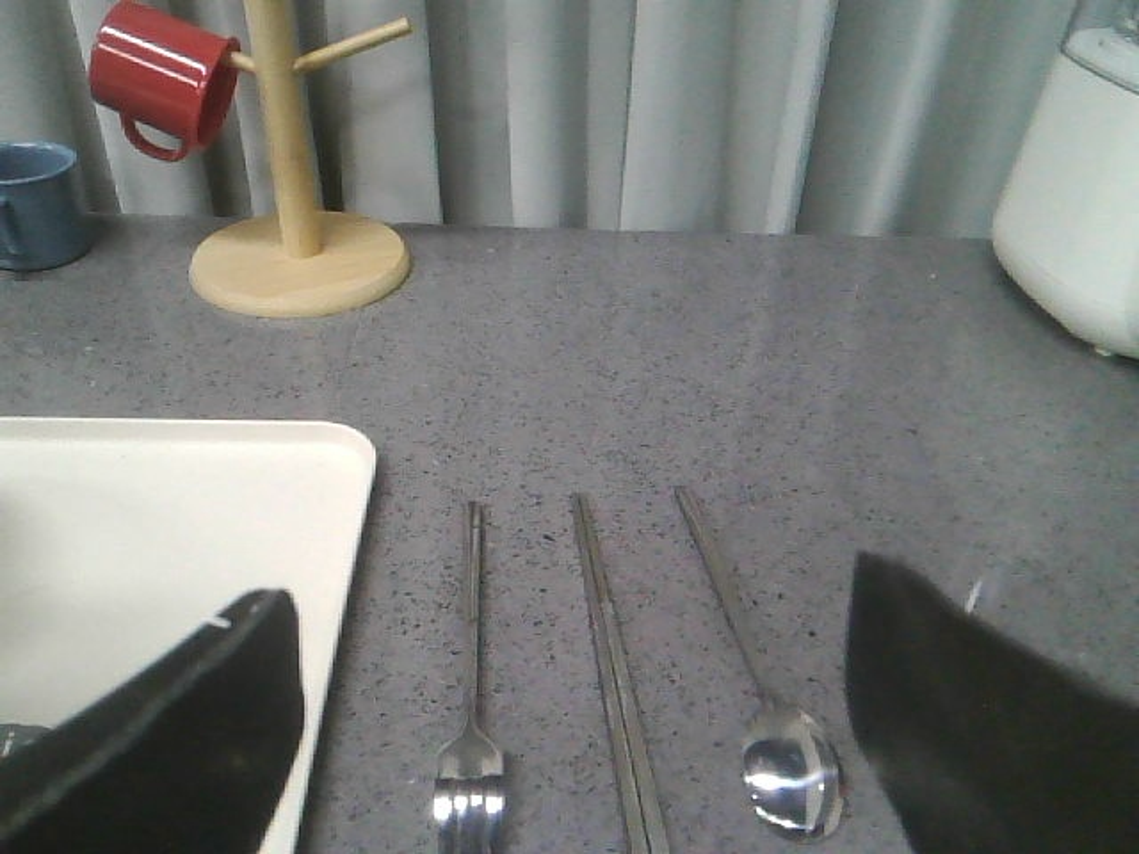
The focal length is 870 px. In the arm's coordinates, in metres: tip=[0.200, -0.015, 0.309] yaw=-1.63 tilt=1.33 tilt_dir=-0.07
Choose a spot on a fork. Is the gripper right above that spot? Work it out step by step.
Fork: pixel (472, 714)
Going straight down, the gripper lands: below the image
Error right in the image ≈ -0.039 m
Error up in the image ≈ 0.130 m
Image right, in the arm's axes = (cos(yaw), sin(yaw)) = (cos(-1.63), sin(-1.63)) = (-0.059, -0.998)
Image up, in the arm's axes = (-sin(yaw), cos(yaw)) = (0.998, -0.059)
Move = error right · image right + error up · image up = -0.039 · (-0.059, -0.998) + 0.130 · (0.998, -0.059) = (0.132, 0.031) m
Target = tip + move = (0.200, -0.015) + (0.132, 0.031) = (0.332, 0.016) m
Length of the move = √(0.132² + 0.031²) = 0.136 m
Lined up (within 0.02 m)? 0.136 ≥ 0.02, so no
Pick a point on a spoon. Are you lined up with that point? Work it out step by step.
Spoon: pixel (766, 714)
Going straight down, the gripper lands: below the image
Error right in the image ≈ 0.074 m
Error up in the image ≈ 0.137 m
Image right, in the arm's axes = (cos(yaw), sin(yaw)) = (cos(-1.63), sin(-1.63)) = (-0.059, -0.998)
Image up, in the arm's axes = (-sin(yaw), cos(yaw)) = (0.998, -0.059)
Move = error right · image right + error up · image up = 0.074 · (-0.059, -0.998) + 0.137 · (0.998, -0.059) = (0.132, -0.082) m
Target = tip + move = (0.200, -0.015) + (0.132, -0.082) = (0.332, -0.097) m
Length of the move = √(0.132² + (-0.082)²) = 0.155 m
Lined up (within 0.02 m)? 0.155 ≥ 0.02, so no
